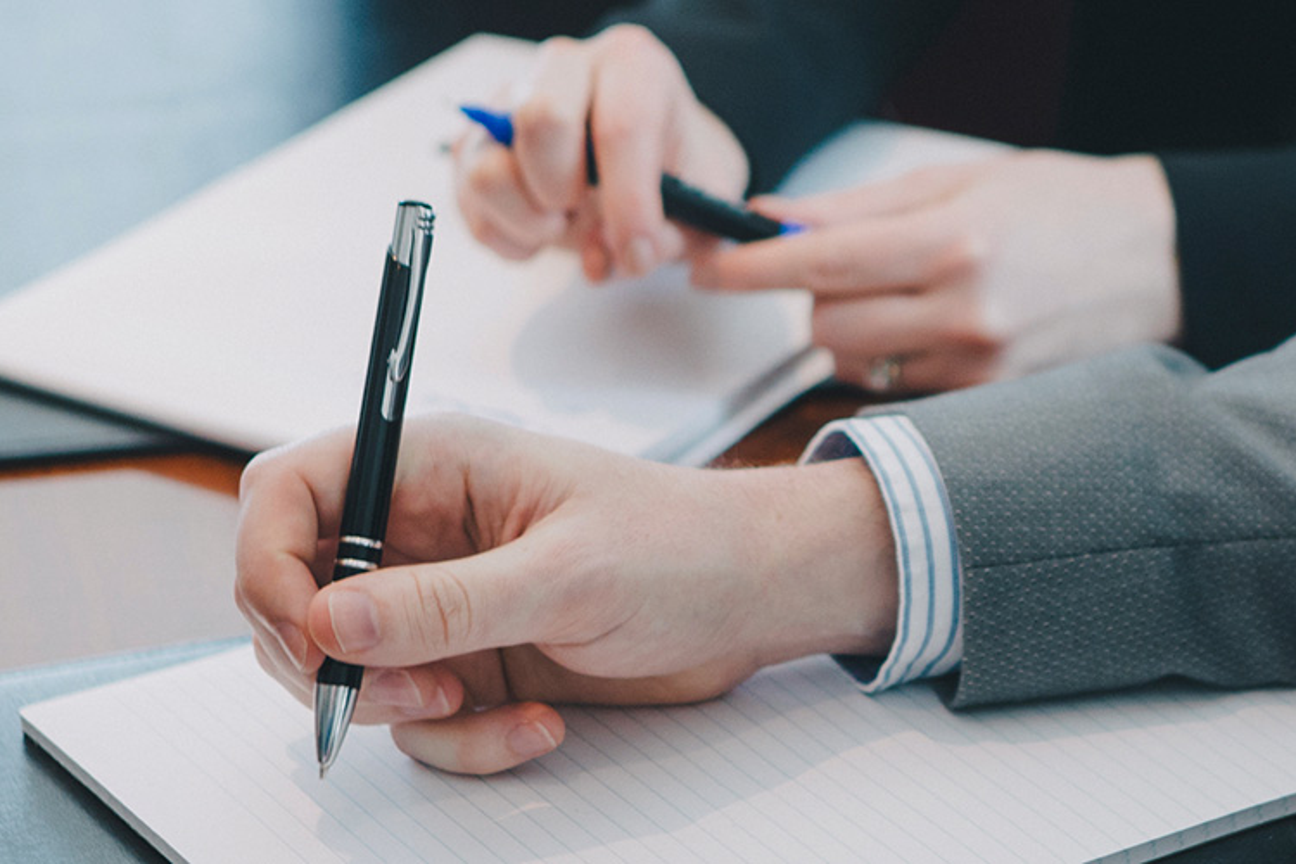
Can you tell if the striped shirt cuff at (913,545) is more than 100 cm away from the camera? Answer: nope
Which of the two, the notepad at (486,318) or the black pen at (375,458), is further from the camera? Answer: the notepad
What depth does the camera see the spot at pixel (1158,14) at? Answer: about 104.4 cm
Which of the spot at pixel (650,683) and the blue pen at (667,194) is at the greater distance from the camera? Answer: the blue pen at (667,194)
Distance, the striped shirt cuff at (913,545) to the black pen at (375,458)? Answer: about 12.8 cm
How far away does the spot at pixel (146,529) sit from the point where this was shot? Answer: about 66.1 cm
How far is the spot at pixel (781,159) from me, looking through this camera? Answer: about 88.9 cm
